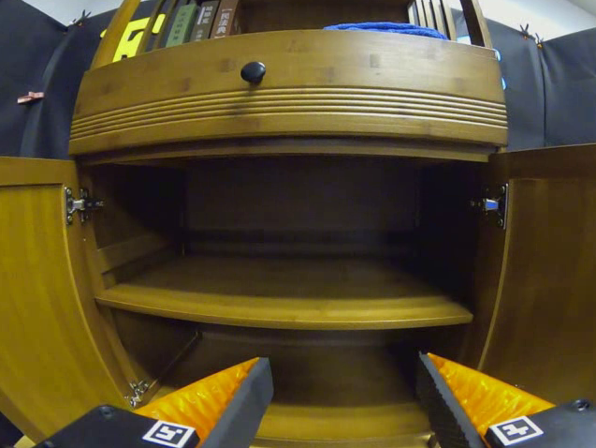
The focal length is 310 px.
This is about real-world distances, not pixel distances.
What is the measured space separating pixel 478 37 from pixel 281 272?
0.54 m

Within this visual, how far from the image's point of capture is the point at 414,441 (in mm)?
381

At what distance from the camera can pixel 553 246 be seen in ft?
0.63

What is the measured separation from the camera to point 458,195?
0.39 metres

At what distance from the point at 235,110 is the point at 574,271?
0.36m

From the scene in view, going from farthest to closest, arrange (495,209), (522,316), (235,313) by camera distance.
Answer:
(235,313)
(495,209)
(522,316)

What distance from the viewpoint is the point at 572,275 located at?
16.6 centimetres

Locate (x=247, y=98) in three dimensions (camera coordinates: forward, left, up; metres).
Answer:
(0.283, 0.056, 0.145)

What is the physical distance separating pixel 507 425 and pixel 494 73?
378mm

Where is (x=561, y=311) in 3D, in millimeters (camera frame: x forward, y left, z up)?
(171, -221, -87)

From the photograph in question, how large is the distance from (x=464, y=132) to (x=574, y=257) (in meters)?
0.18

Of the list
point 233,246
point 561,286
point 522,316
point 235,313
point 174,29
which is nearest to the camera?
point 561,286

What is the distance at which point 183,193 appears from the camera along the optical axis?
2.311ft

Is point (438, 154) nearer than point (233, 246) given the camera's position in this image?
Yes

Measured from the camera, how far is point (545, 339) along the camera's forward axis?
0.605 feet

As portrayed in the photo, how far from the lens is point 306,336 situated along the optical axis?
0.73 metres

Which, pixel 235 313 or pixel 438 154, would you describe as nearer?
pixel 438 154

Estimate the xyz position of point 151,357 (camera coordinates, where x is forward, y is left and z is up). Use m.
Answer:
(0.486, 0.299, -0.290)

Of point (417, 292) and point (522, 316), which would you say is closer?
point (522, 316)

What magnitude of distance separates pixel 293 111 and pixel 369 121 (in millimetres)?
76

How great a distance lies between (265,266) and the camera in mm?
590

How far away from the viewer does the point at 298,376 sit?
0.58m

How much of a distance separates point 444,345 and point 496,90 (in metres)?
0.42
